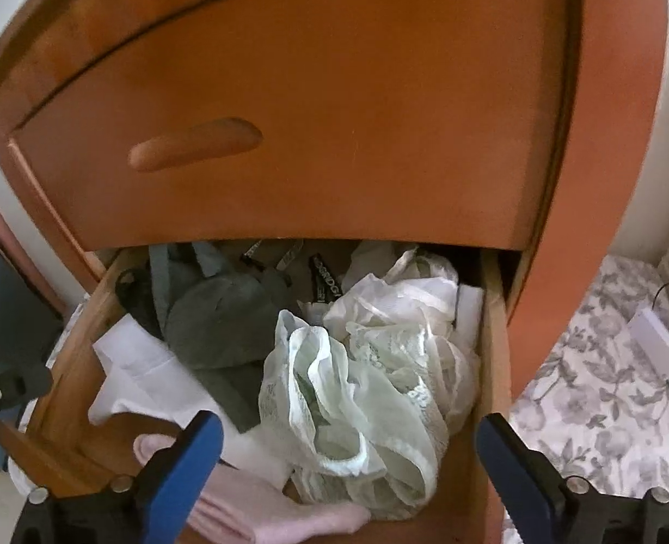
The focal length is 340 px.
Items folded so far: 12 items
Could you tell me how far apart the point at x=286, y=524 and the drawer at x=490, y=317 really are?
That's roughly 0.165 meters.
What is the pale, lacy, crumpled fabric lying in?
An open wooden drawer
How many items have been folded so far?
12 items
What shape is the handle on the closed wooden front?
It is a long, rounded bar shape.
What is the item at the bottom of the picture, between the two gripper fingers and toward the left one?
It is a folded piece of soft pink fabric.
